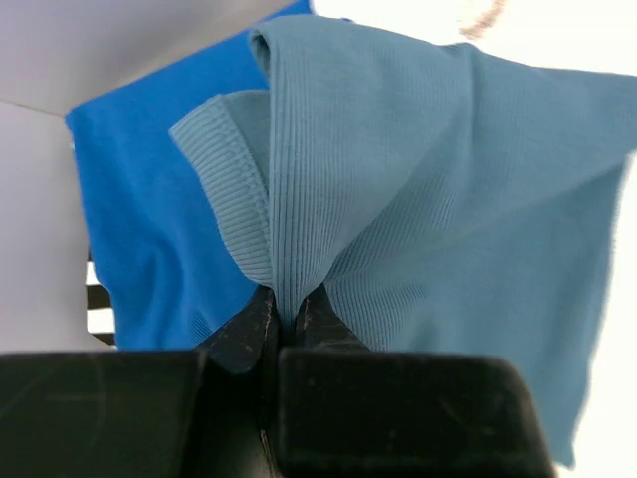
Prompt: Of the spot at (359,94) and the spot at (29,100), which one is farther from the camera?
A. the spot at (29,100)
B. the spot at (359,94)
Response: A

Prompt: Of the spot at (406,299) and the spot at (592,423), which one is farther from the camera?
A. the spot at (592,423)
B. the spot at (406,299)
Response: A

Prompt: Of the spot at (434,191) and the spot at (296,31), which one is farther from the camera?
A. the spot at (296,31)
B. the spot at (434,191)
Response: B

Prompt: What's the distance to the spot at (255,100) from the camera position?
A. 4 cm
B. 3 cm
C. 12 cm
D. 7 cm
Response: C

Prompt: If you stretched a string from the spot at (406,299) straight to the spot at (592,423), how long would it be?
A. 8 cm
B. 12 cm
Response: B

